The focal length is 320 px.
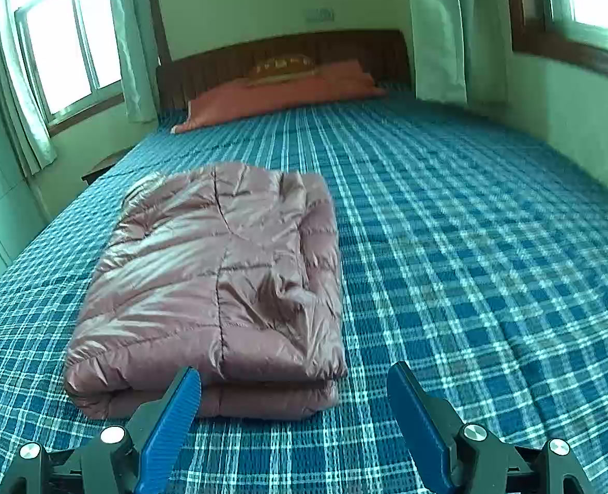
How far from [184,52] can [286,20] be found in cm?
66.2

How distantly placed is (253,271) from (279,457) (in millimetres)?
144

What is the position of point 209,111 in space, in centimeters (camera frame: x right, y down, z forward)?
(-45.4, -68.0, 143.1)

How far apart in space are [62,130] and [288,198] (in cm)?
238.5

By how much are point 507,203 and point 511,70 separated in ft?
2.298

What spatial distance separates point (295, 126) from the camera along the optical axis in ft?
3.222

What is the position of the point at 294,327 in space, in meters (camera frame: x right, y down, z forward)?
(-0.006, 0.053, 0.206)

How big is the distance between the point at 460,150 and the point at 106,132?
7.039 ft

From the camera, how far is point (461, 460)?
6.2cm

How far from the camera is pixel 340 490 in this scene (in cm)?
15.6

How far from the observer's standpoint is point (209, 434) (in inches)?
7.82

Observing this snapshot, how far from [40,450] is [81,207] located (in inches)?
35.07

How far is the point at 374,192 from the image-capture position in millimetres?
509

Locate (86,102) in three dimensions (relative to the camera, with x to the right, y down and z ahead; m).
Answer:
(-1.559, -1.133, 1.782)

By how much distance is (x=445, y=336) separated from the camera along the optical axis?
10.18 inches

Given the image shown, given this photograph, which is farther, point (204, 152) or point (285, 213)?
point (204, 152)

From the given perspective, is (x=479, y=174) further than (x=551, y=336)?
Yes

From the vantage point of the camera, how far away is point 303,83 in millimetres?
1432

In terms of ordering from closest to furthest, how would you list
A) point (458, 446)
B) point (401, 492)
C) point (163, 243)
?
point (458, 446) < point (401, 492) < point (163, 243)

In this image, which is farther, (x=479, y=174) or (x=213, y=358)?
(x=479, y=174)

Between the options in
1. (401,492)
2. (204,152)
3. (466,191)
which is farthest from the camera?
(204,152)

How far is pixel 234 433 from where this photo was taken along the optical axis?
0.199 metres

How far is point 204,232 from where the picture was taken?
0.325 meters
